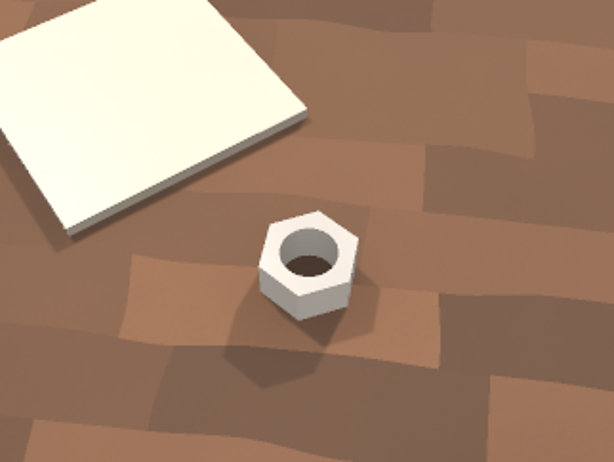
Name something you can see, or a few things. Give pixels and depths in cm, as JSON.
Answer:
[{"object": "tile", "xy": [128, 96], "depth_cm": 21.3}, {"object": "nut", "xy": [307, 243], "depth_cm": 18.5}]

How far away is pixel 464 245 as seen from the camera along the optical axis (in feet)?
0.624

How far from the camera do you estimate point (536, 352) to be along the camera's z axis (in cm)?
17.4

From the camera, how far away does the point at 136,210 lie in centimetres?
19.6

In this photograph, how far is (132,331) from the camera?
17.7 cm

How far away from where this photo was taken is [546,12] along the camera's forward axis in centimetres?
23.6

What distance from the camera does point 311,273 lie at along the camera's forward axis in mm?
185
